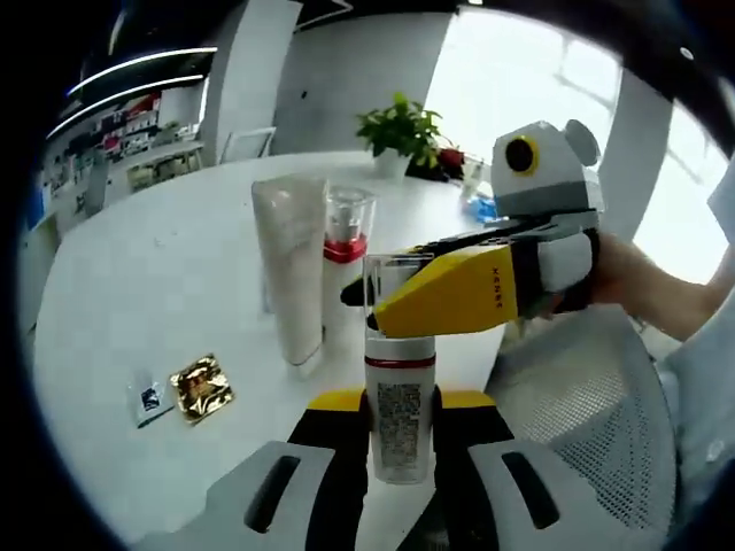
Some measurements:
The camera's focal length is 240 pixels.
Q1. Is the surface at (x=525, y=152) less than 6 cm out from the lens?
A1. no

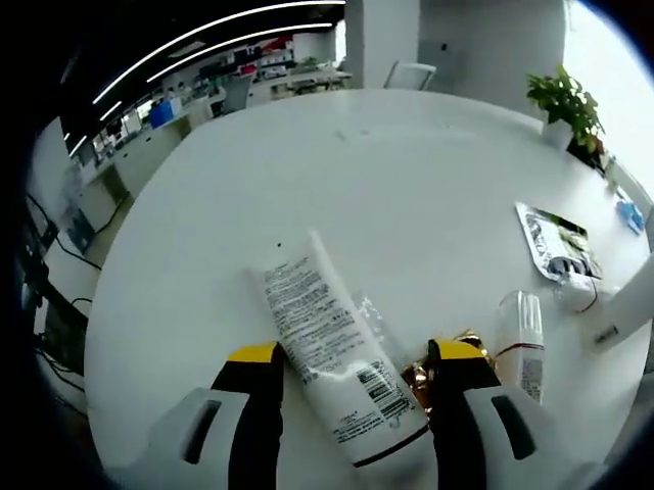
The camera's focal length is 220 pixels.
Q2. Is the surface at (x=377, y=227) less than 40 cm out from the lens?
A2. yes

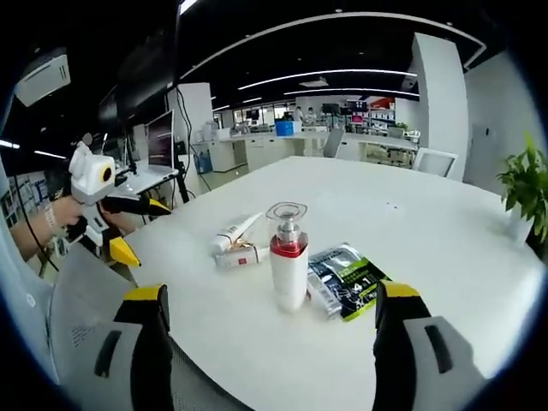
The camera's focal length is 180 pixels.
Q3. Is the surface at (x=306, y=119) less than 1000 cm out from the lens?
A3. yes

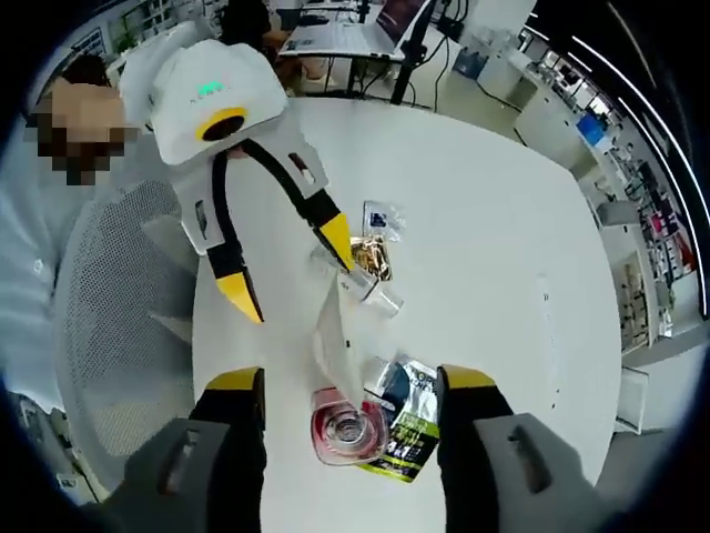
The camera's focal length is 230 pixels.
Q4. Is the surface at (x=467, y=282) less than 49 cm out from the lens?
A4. yes

